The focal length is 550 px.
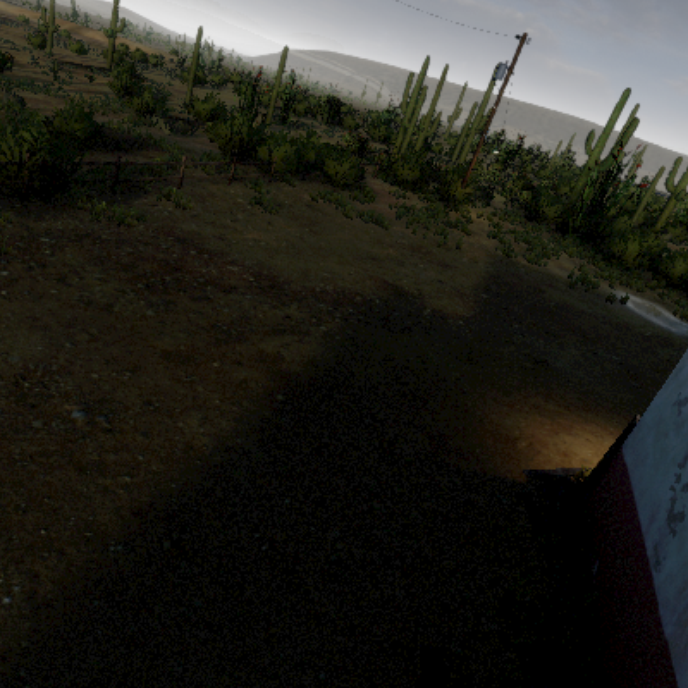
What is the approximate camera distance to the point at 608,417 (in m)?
10.2

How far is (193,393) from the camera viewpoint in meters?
6.57

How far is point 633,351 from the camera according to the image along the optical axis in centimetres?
1489

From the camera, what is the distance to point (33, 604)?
375 cm

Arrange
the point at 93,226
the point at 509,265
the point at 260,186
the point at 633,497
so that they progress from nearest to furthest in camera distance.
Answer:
the point at 633,497
the point at 93,226
the point at 260,186
the point at 509,265

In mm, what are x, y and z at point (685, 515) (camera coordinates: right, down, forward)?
(2787, 1400, 4960)

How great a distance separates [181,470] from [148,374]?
1693 millimetres

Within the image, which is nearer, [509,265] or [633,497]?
[633,497]

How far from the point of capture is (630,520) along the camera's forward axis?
5.91 metres

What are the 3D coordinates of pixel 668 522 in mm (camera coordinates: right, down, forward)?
(2770, 1526, 5179)

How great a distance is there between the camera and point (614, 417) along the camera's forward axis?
10.3 metres

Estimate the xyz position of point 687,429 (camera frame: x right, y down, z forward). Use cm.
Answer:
(319, 78, 562)

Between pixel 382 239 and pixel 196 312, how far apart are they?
10356 mm

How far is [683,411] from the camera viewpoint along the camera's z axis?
19.2 feet

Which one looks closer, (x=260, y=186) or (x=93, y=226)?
(x=93, y=226)

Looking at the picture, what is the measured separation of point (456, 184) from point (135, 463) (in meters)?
24.9

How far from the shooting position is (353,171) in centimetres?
2248

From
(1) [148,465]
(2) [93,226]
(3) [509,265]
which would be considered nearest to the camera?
(1) [148,465]

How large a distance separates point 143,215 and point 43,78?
32.0 m

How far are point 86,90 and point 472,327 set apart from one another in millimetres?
34486

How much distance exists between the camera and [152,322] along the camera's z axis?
782 centimetres

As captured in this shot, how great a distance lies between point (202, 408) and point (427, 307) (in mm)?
7316
